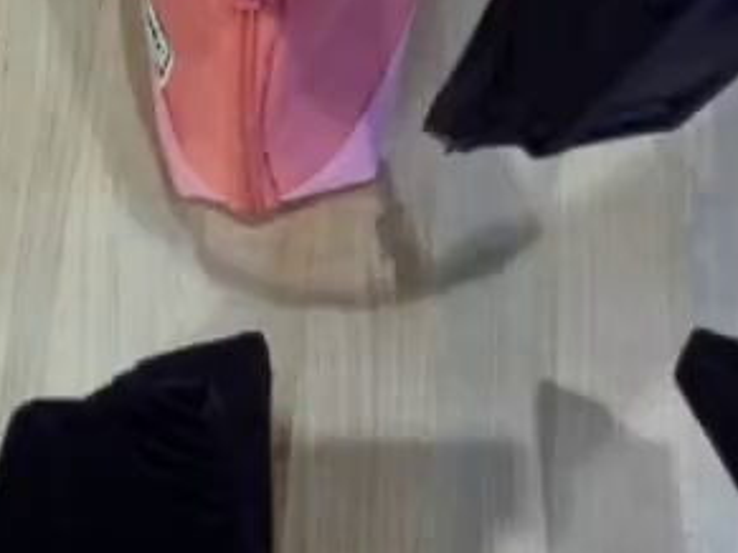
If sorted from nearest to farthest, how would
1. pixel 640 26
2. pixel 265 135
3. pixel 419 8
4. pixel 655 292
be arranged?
pixel 640 26 → pixel 265 135 → pixel 655 292 → pixel 419 8

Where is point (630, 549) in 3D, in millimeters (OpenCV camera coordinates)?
(88, 93, 323)

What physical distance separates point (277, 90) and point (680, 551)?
0.20 m

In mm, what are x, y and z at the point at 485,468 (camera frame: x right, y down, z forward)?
(40, 67, 327)

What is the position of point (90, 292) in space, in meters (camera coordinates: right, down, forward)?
(-0.103, 0.006, 0.332)

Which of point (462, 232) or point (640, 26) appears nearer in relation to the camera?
point (640, 26)

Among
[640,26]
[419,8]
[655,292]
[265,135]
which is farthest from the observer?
[419,8]

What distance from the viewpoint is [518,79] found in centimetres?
21.6

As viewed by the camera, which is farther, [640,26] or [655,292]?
[655,292]

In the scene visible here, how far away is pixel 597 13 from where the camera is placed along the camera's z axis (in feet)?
0.64

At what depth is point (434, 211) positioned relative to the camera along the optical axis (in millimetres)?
349

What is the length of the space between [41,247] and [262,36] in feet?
0.42

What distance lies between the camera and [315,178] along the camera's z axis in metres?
0.32

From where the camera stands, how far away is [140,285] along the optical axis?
334mm

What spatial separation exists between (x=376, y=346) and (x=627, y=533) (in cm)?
10.6

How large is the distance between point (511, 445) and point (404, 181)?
104mm

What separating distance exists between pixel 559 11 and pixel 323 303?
0.16 metres

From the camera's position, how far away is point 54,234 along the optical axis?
13.26 inches

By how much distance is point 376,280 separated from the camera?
34.1cm

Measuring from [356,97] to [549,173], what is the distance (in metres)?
0.09

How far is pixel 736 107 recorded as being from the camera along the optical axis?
36.7cm

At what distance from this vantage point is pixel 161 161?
347mm
